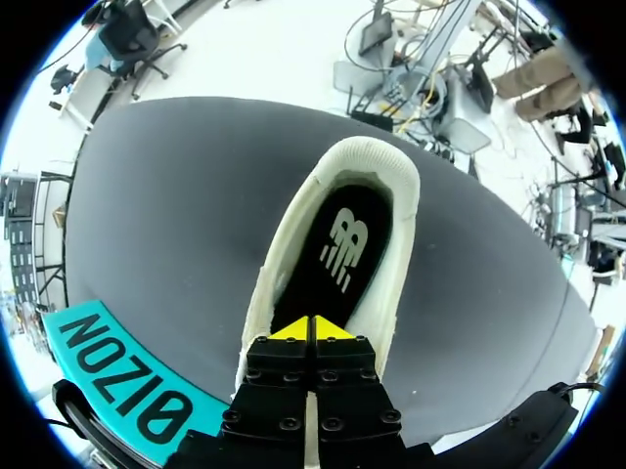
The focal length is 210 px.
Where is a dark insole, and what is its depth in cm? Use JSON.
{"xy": [346, 239], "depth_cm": 14.8}
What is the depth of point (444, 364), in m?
0.188
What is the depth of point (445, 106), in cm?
65.0
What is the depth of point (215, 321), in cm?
20.2
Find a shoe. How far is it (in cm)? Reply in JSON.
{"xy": [335, 266], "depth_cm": 14.9}
